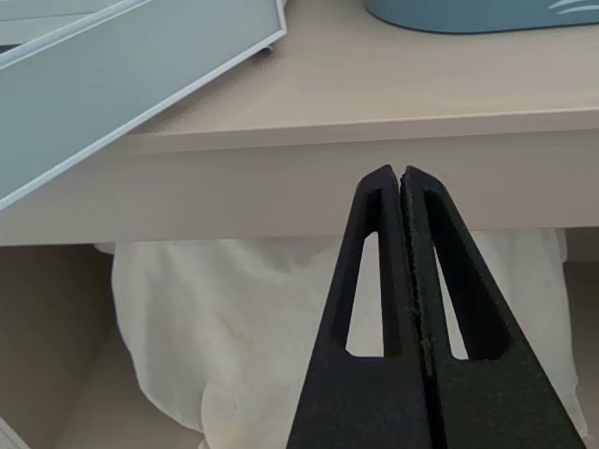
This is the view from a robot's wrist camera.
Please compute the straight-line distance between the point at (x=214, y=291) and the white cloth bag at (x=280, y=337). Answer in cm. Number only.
9.2
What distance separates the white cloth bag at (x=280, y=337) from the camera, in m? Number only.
0.655
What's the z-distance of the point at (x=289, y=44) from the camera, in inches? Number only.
18.1
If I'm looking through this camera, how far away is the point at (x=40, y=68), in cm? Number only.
29.7
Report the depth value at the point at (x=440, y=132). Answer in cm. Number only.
34.7
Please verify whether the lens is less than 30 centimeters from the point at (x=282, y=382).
no
